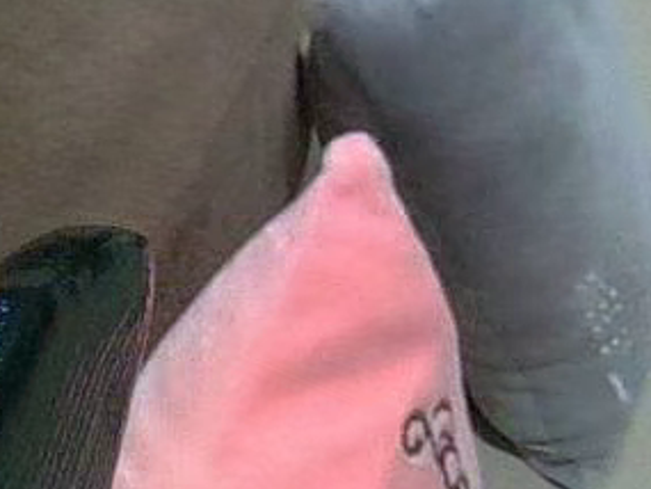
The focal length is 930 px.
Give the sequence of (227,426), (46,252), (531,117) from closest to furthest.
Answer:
(46,252) < (227,426) < (531,117)

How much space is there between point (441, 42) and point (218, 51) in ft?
0.299

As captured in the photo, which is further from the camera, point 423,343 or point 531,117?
point 531,117

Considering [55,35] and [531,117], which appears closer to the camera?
[55,35]

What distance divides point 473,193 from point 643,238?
169 mm

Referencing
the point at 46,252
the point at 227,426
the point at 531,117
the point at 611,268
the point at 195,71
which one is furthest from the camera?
the point at 611,268

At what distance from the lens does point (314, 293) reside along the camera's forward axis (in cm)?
24.6

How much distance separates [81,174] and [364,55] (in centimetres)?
12.2

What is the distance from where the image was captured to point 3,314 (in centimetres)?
7.7

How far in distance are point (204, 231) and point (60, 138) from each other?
51 mm

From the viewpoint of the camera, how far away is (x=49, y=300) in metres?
0.079

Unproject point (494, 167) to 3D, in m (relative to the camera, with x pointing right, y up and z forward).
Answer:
(0.073, 0.034, 0.404)

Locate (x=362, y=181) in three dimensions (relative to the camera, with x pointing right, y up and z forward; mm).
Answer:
(10, 18, 260)

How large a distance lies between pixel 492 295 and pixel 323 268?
247 millimetres

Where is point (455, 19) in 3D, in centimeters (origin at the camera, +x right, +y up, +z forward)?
(4.9, 8.5, 34.6)

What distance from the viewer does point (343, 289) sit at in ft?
0.814

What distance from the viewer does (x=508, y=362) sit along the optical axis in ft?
1.745

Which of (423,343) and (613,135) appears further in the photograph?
(613,135)

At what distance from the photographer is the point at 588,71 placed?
0.432m

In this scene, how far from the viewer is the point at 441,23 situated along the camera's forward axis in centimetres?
34.2

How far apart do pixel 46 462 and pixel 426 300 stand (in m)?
0.196

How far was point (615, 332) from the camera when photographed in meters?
0.539

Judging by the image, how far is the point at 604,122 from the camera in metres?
0.457
